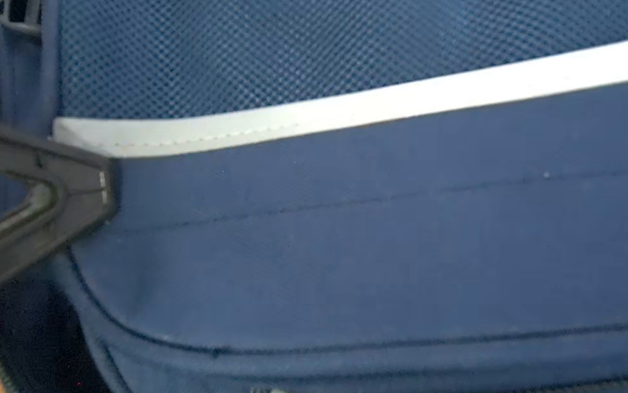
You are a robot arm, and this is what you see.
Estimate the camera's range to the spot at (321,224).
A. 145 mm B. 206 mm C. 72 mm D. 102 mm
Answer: D
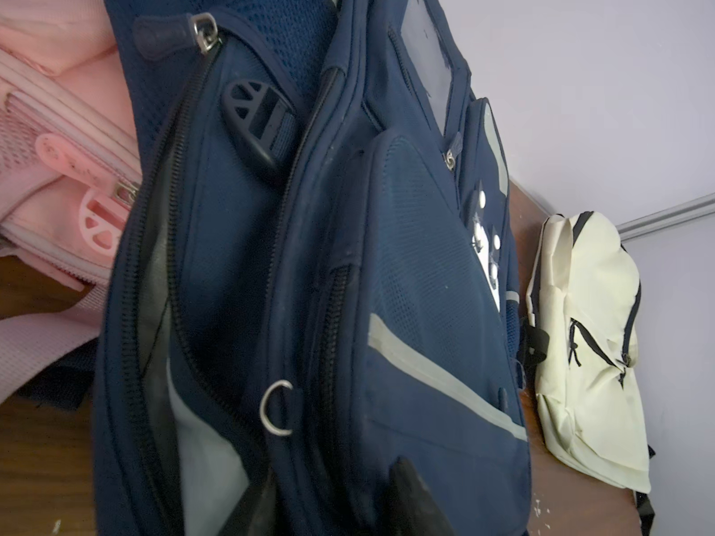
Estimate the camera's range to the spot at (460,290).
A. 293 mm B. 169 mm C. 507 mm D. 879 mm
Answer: B
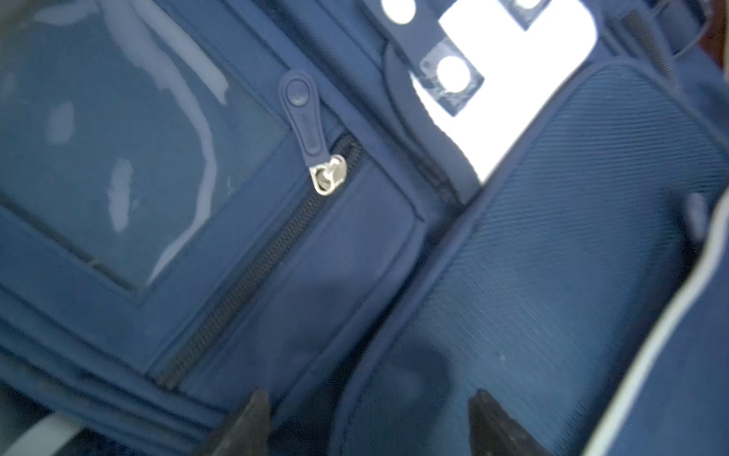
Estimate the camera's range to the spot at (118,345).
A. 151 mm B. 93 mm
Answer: B
